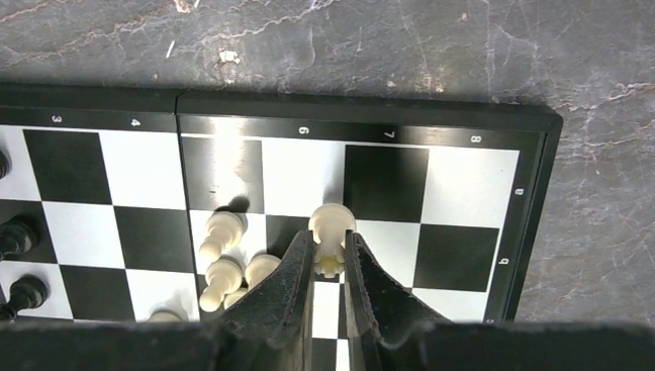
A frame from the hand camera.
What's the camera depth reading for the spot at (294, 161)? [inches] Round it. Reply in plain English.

It's about 7 inches away.

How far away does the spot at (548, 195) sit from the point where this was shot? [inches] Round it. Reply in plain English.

I'd say 7 inches.

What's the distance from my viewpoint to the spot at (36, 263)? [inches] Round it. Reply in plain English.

The spot at (36, 263) sits about 8 inches away.

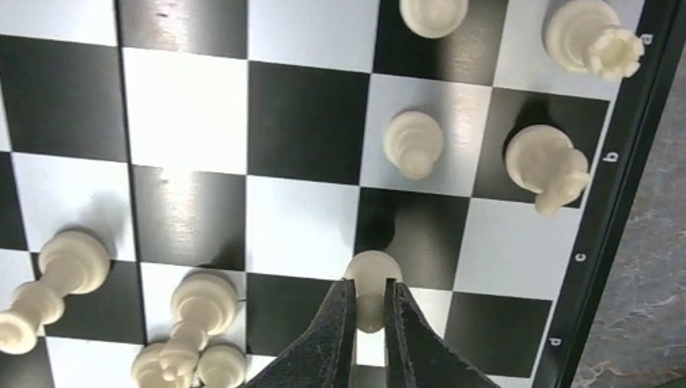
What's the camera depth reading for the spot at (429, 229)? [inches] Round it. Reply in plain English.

It's about 7 inches away.

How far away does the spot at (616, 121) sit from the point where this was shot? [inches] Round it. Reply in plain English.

I'd say 6 inches.

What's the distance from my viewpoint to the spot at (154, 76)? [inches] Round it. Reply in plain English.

The spot at (154, 76) sits about 6 inches away.

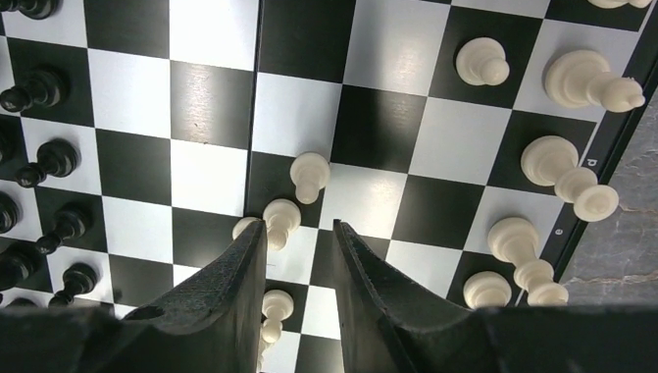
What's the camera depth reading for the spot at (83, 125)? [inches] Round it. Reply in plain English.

It's about 6 inches away.

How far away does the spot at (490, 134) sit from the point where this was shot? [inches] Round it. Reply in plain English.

I'd say 6 inches.

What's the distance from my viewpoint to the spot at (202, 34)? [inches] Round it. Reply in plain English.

The spot at (202, 34) sits about 6 inches away.

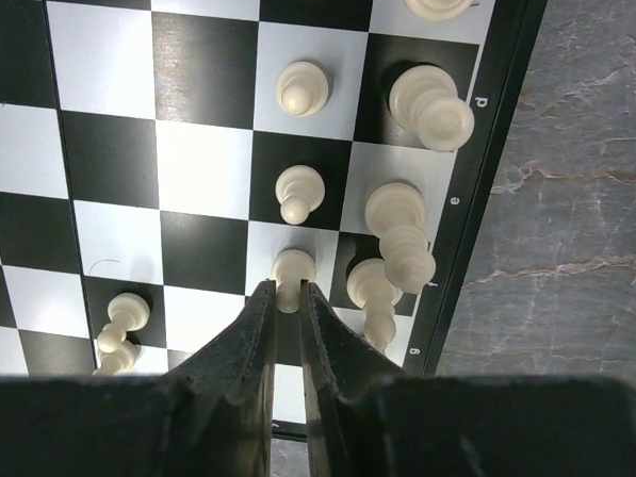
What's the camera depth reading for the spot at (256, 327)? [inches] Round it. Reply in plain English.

It's about 4 inches away.

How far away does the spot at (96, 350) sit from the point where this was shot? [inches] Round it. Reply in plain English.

I'd say 7 inches.

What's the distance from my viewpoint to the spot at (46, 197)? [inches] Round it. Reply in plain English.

The spot at (46, 197) sits about 6 inches away.

